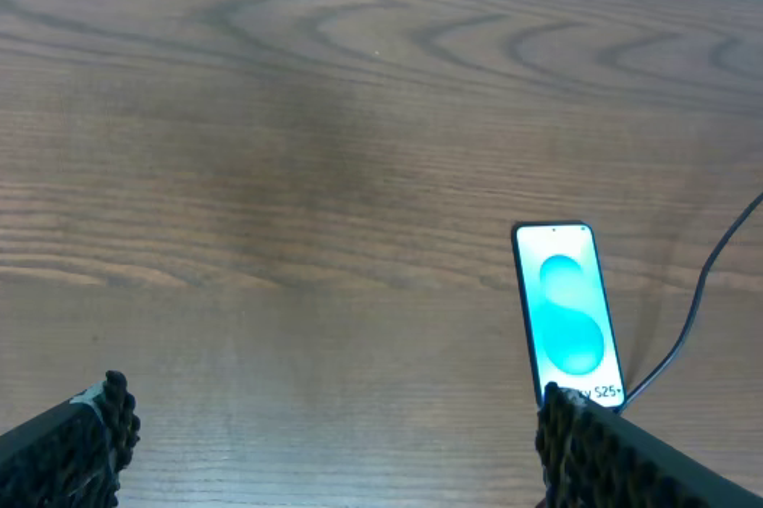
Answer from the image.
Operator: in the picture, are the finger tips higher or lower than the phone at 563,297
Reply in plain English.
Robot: The finger tips are lower in the picture.
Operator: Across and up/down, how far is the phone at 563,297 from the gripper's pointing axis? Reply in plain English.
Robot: To line the gripper up with the phone at 563,297 in its own frame, it should move 19.0cm right and 14.2cm down.
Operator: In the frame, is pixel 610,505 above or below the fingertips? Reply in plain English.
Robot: In the frame, pixel 610,505 is below the fingertips.
